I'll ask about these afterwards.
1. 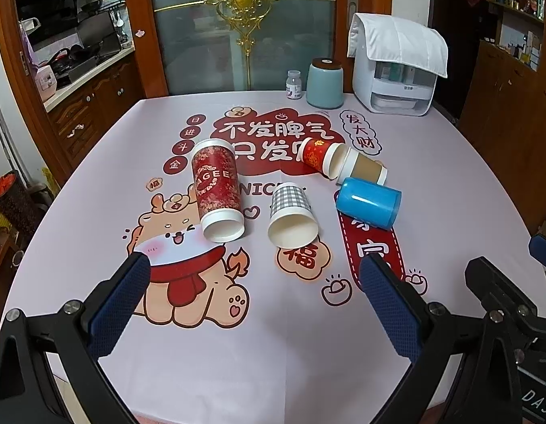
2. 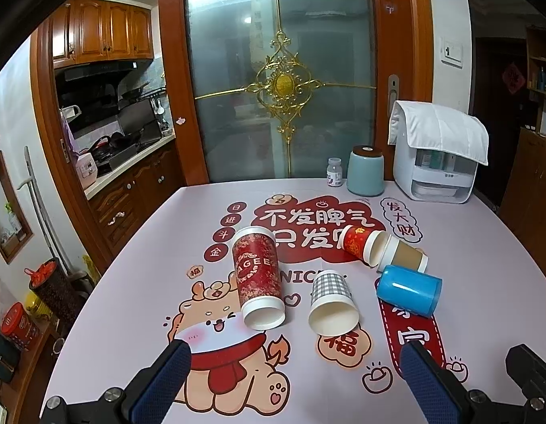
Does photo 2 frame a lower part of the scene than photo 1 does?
no
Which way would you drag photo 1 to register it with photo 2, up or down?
down
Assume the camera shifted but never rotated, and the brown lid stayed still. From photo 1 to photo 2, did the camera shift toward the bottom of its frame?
no
